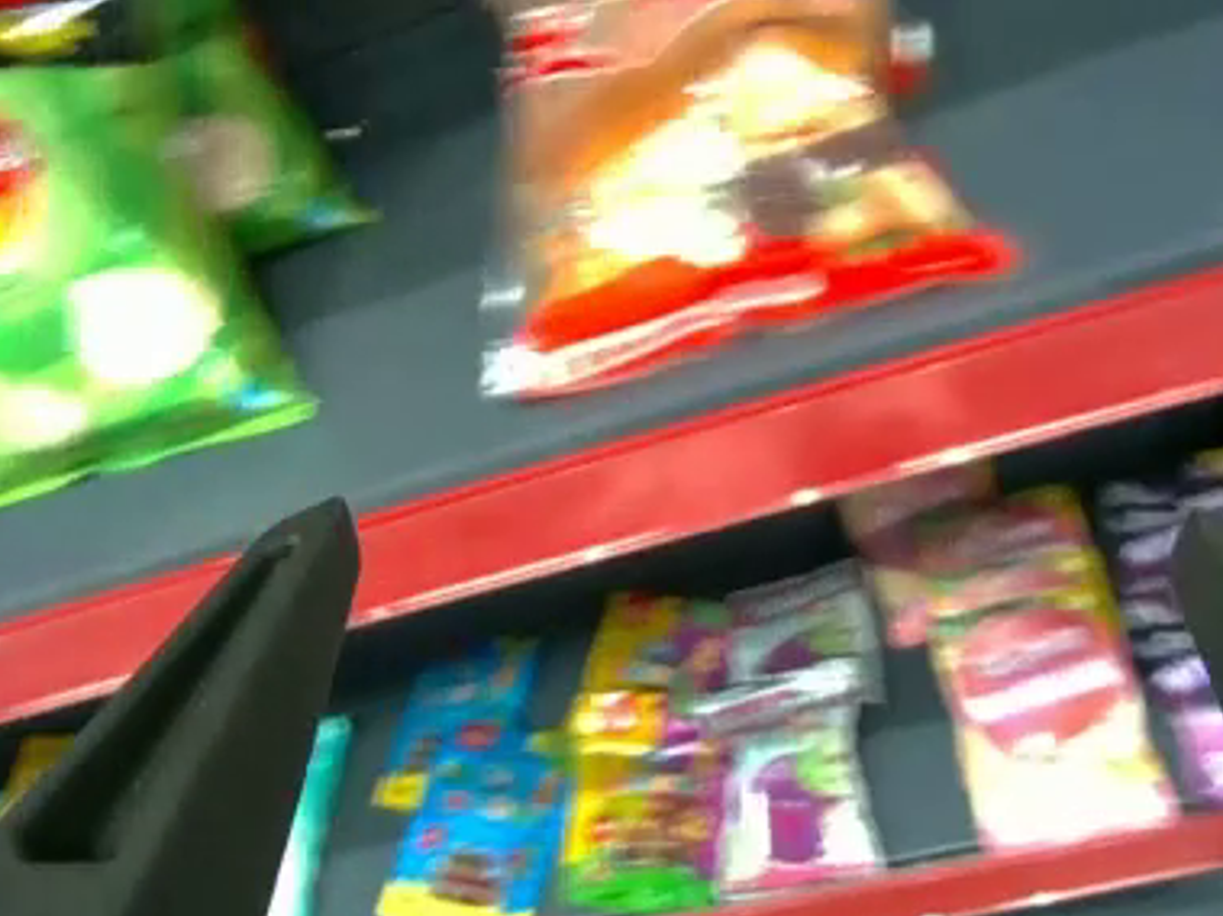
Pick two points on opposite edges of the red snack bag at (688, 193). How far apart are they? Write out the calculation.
Real size ≈ 16.5 cm
Edge pixels: (511, 193), (950, 193)
Apparent size = 950 − 511 = 439 px
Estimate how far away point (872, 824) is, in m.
0.703
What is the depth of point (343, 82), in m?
0.571
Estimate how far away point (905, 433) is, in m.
0.363
